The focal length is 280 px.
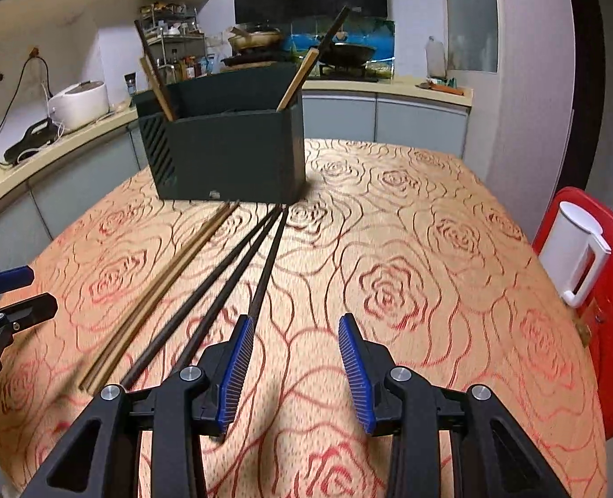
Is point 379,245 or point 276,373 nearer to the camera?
point 276,373

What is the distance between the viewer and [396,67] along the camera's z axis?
1.261 m

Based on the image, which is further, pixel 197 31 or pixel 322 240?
pixel 197 31

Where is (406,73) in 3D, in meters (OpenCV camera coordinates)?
(0.581, -1.007, 1.269)

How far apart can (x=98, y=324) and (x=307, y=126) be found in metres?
1.086

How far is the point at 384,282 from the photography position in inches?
8.64

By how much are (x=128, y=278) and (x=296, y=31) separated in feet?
5.428

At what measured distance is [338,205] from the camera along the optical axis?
0.323m

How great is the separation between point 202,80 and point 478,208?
0.397 metres

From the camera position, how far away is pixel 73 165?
1.847 ft

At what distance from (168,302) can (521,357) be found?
0.285m

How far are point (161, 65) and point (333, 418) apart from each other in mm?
1673

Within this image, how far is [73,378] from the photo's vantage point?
0.444ft

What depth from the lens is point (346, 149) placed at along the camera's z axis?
500mm

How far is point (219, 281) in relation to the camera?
225 mm

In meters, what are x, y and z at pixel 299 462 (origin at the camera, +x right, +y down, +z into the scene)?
(-0.003, 0.111, 0.112)

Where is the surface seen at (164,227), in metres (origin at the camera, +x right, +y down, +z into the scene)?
(-0.169, -0.027, 0.298)

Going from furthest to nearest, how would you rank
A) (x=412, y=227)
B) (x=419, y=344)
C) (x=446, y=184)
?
1. (x=446, y=184)
2. (x=412, y=227)
3. (x=419, y=344)

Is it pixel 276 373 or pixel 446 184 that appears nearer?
pixel 276 373

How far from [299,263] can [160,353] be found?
13.8 centimetres

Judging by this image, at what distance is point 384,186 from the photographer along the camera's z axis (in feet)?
1.195

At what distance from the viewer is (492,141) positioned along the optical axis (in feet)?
2.277

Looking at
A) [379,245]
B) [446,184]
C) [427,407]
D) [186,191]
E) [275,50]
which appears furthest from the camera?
[275,50]
